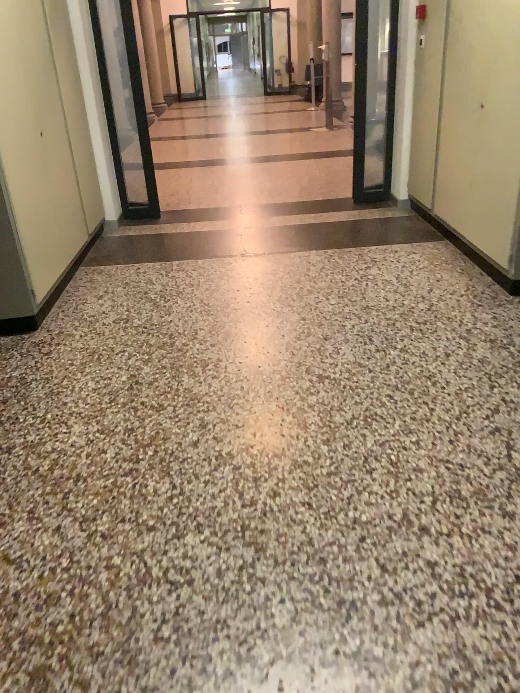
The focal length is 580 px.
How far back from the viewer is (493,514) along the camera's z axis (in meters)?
1.81

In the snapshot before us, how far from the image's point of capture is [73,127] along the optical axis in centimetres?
411

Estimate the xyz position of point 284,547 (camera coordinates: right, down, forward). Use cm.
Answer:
(8, 63, 174)

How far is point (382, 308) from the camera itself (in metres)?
3.22

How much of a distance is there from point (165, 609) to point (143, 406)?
3.42 ft

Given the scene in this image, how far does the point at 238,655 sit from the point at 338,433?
97 centimetres

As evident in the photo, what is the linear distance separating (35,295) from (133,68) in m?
2.56

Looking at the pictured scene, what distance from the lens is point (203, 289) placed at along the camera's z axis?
3627mm

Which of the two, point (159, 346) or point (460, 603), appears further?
point (159, 346)

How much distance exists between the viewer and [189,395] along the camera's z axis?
8.34 feet

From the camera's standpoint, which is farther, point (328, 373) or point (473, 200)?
point (473, 200)

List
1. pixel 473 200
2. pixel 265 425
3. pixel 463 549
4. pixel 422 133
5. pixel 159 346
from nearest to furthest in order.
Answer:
1. pixel 463 549
2. pixel 265 425
3. pixel 159 346
4. pixel 473 200
5. pixel 422 133

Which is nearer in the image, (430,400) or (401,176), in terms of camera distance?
(430,400)

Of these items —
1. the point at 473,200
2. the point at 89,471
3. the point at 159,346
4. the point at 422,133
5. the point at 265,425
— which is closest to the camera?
the point at 89,471

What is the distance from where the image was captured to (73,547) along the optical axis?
1789 mm

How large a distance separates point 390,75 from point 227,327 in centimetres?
303

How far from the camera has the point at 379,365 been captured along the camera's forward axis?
267cm

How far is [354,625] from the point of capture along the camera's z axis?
1496mm

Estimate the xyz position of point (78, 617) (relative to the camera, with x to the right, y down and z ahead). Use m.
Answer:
(-0.49, 0.75, 1.56)

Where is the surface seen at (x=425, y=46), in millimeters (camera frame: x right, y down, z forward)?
(1203, -2118, 4160)

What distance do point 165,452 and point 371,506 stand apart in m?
0.80

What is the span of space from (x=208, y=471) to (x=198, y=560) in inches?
16.2

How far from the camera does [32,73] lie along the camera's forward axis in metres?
3.24
